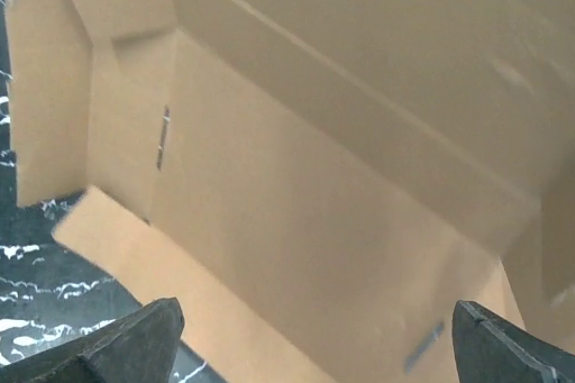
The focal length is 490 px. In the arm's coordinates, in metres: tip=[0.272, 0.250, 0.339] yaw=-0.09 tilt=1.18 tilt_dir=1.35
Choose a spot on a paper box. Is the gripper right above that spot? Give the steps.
Paper box: pixel (334, 181)
Where the gripper would land: (229, 366)
Gap right in the picture ≈ 0.048 m
Gap up in the picture ≈ 0.108 m
Picture right, in the arm's axes = (cos(yaw), sin(yaw)) = (cos(-0.09), sin(-0.09)) = (0.996, -0.090)
Picture up, in the arm's axes = (-sin(yaw), cos(yaw)) = (0.090, 0.996)
Move = gap right × picture right + gap up × picture up = 0.048 × (0.996, -0.090) + 0.108 × (0.090, 0.996) = (0.058, 0.103) m
New position = tip + move = (0.272, 0.250) + (0.058, 0.103) = (0.330, 0.353) m
Distance to move = √(0.058² + 0.103²) = 0.118 m
Lined up (within 0.02 m)? 0.118 ≥ 0.02, so no
